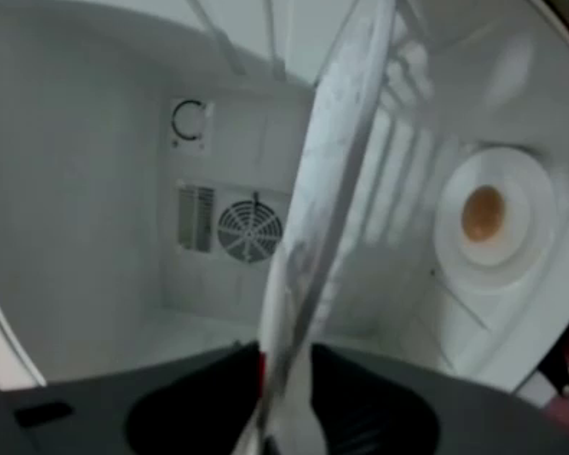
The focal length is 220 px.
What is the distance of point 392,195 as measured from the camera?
259 millimetres

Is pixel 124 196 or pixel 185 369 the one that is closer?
pixel 185 369

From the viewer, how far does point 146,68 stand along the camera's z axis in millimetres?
158

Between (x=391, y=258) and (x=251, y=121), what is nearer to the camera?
(x=251, y=121)

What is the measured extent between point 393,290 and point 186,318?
0.324 metres

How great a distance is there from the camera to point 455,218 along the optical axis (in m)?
0.209

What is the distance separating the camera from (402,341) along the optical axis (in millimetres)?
270

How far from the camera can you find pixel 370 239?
0.914 feet

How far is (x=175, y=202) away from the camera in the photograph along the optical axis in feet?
0.831

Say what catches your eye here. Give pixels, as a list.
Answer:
- plate (333, 138)
- round light fitting (481, 215)

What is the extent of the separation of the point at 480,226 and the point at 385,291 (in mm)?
168

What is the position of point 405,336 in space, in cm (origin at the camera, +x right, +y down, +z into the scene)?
(17.6, 15.4, 26.9)

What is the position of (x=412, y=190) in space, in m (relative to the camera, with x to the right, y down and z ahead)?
(0.164, -0.049, 0.257)

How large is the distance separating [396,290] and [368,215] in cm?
13.0

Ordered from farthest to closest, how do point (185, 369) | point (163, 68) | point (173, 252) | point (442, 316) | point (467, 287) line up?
point (173, 252) → point (442, 316) → point (467, 287) → point (163, 68) → point (185, 369)

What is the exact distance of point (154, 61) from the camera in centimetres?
15.0

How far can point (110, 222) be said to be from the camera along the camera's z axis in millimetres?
177

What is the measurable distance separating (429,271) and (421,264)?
1.9 cm
